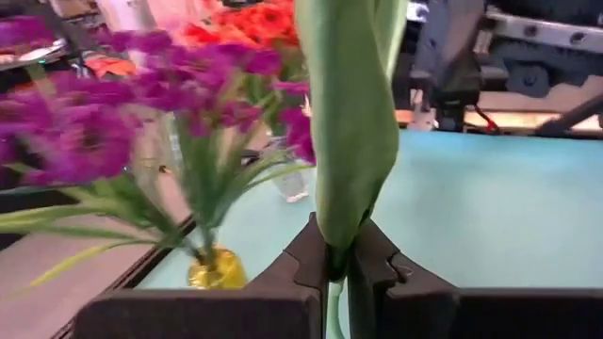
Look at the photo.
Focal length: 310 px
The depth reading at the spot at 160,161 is 23.6 cm.
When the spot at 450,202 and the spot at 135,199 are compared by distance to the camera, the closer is the spot at 135,199.
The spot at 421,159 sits 59.2 cm from the camera.
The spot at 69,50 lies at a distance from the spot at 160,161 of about 330.2 cm.
